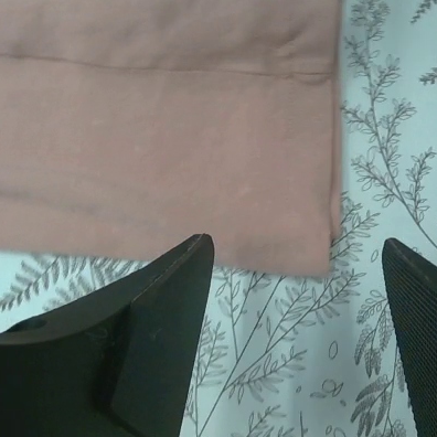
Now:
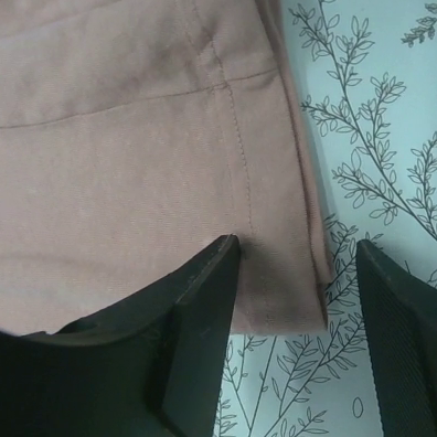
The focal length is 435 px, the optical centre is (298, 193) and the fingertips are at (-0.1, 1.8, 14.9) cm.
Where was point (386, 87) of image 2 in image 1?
[403, 108]
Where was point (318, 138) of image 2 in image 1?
[346, 133]
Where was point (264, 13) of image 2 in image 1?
[335, 33]
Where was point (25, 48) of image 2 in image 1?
[136, 6]
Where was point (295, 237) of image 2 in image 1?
[319, 198]
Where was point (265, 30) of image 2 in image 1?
[334, 44]
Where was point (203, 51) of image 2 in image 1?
[283, 46]
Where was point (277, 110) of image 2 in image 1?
[324, 104]
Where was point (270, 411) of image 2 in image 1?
[259, 346]
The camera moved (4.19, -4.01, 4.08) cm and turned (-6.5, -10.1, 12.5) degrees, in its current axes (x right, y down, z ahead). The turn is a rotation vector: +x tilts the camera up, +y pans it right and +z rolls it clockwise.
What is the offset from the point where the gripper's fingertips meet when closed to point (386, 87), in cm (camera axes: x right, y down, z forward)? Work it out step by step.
In image 1: (403, 108)
Lens distortion: small
Without the rotation = (403, 108) rotated by (6.5, 10.1, -12.5) degrees = (464, 17)
Shift in x = 464 - 386 = 78 px
Pixels from centre = 464 - 298 = 166 px
Depth = (focal length * move right - pixels from centre * move ahead) / shift = (435 * 4.19 - 166 * 4.08) / 78 = (1822.65 - 677.28) / 78 = 1145.37 / 78 = 14.7 cm
Right of the camera = (x - centre x) * depth / focal length = (386 - 298) * 14.7 / 435 = 3.0 cm
Down from the camera = (y - centre y) * depth / focal length = (87 - 193) * 14.7 / 435 = -3.6 cm
Offset = (right, down, depth) - fingertips = (3.0, -3.6, 14.7) - (-0.1, 1.8, 14.9) = (3.1, -5.4, -0.2) cm
Between the fingers? no
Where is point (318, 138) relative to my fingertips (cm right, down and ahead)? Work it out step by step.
In image 1: (346, 133)
Lens distortion: small
Without the rotation = (346, 133) rotated by (6.5, 10.1, -12.5) degrees = (407, 61)
Shift in x = 407 - 318 = 89 px
Pixels from centre = 407 - 298 = 109 px
Depth = (focal length * move right - pixels from centre * move ahead) / shift = (435 * 4.19 - 109 * 4.08) / 89 = (1822.65 - 444.72) / 89 = 1377.93 / 89 = 15.5 cm
Right of the camera = (x - centre x) * depth / focal length = (318 - 298) * 15.5 / 435 = 0.7 cm
Down from the camera = (y - centre y) * depth / focal length = (138 - 193) * 15.5 / 435 = -2.0 cm
Offset = (right, down, depth) - fingertips = (0.7, -2.0, 15.5) - (-0.1, 1.8, 14.9) = (0.8, -3.8, 0.6) cm
Between the fingers? no
